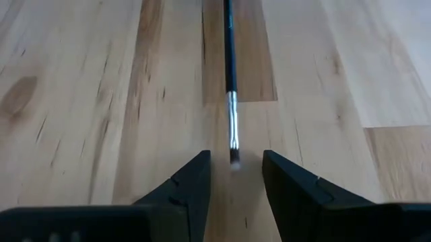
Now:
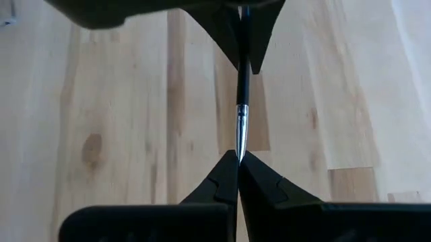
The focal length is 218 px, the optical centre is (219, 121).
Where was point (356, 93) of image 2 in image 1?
[389, 35]
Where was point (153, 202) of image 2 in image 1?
[95, 170]
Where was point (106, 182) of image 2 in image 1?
[29, 140]
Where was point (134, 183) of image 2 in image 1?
[71, 141]
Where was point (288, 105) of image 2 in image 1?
[300, 47]
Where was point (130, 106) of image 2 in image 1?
[85, 45]
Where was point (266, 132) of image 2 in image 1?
[270, 77]
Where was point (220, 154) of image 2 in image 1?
[204, 105]
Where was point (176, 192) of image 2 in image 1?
[134, 154]
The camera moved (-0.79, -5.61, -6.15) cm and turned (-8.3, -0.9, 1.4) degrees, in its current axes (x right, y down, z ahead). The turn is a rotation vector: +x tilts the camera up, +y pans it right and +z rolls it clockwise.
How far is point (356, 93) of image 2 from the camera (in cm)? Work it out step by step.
Match in image 1: (389, 35)
Lens distortion: small
Corrected for the turn = (389, 35) rotated by (8.3, 0.9, -1.4) degrees = (405, -10)
Shift in y = -10 − 93 = -103 px
Pixels from centre = -10 − 121 = -131 px
Depth = (focal length × move down − pixels from centre × move ahead) ÷ shift = (218 × (-5.61) − (-131) × (-6.15)) ÷ (-103) = (-1222.98 − 805.65) ÷ (-103) = -2028.63 ÷ (-103) = 19.7 cm
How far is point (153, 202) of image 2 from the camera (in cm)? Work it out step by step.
Match in image 1: (95, 170)
Lens distortion: small
Corrected for the turn = (95, 170) rotated by (8.3, 0.9, -1.4) degrees = (103, 140)
Shift in y = 140 − 202 = -62 px
Pixels from centre = 140 − 121 = 19 px
Depth = (focal length × move down − pixels from centre × move ahead) ÷ shift = (218 × (-5.61) − 19 × (-6.15)) ÷ (-62) = (-1222.98 − (-116.85)) ÷ (-62) = -1106.13 ÷ (-62) = 17.8 cm
